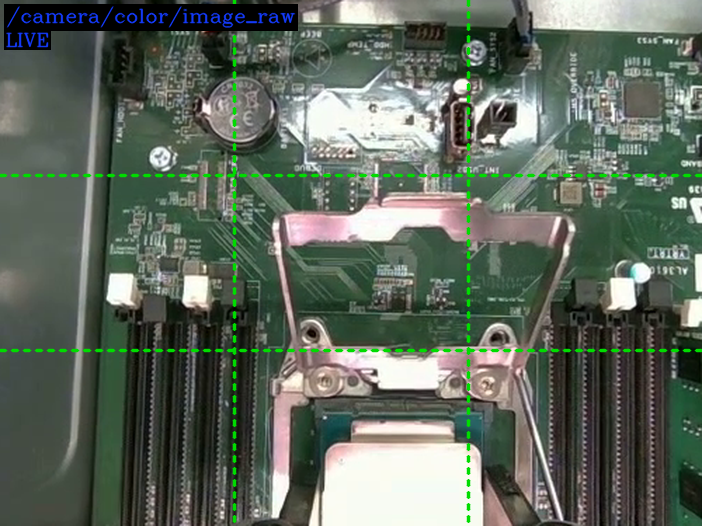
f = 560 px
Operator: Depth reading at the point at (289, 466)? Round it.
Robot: around 16 cm
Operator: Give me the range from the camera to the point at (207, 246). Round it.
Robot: around 17 cm
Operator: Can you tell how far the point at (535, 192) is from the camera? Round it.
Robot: around 17 cm
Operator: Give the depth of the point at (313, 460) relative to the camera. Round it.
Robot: around 16 cm
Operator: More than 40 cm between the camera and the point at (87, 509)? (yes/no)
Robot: no
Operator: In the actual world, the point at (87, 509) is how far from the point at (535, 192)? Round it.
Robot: around 16 cm
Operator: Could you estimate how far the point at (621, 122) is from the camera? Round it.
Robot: around 17 cm
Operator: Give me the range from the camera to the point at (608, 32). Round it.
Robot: around 17 cm
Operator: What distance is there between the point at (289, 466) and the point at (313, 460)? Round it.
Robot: around 1 cm
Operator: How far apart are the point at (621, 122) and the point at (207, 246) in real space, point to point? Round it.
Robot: around 13 cm
